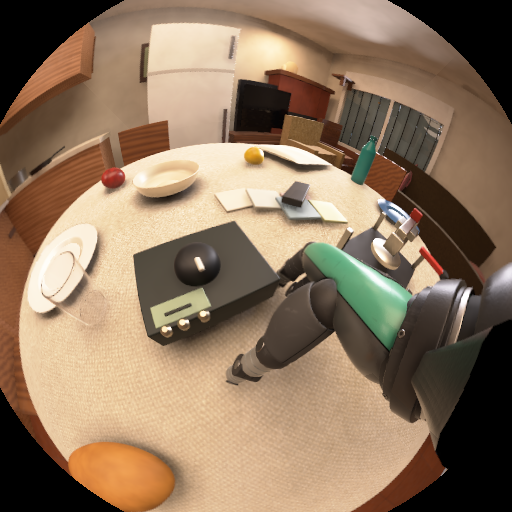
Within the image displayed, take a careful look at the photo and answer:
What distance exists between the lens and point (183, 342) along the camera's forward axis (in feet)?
0.639

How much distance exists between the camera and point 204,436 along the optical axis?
0.381 ft

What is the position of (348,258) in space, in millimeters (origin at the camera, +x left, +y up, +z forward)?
(-58, -2, 98)

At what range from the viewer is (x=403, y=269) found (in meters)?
0.285

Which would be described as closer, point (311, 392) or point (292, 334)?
point (292, 334)

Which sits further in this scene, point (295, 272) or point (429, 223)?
point (429, 223)

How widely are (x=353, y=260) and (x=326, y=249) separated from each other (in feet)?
0.093

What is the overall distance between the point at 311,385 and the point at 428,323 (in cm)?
20.3

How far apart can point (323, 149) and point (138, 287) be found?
2445mm

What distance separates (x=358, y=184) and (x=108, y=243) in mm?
945

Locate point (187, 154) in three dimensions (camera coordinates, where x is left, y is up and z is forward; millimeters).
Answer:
(319, 472, 668)

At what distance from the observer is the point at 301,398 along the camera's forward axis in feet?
0.528

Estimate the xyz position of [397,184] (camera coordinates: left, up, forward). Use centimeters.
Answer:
(-109.6, 55.4, 94.6)

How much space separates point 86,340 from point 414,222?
0.567 m

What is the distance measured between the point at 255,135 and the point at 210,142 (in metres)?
0.787

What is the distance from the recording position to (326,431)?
126mm

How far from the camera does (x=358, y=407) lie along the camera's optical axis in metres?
0.145

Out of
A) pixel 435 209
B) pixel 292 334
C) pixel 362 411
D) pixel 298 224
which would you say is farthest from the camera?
pixel 435 209

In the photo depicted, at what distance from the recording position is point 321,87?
1.770 meters

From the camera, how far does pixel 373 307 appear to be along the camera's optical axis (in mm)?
60

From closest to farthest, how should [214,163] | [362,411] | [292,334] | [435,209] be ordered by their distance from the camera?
[292,334]
[362,411]
[214,163]
[435,209]

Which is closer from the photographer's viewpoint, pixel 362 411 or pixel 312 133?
pixel 362 411

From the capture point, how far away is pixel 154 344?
0.604ft
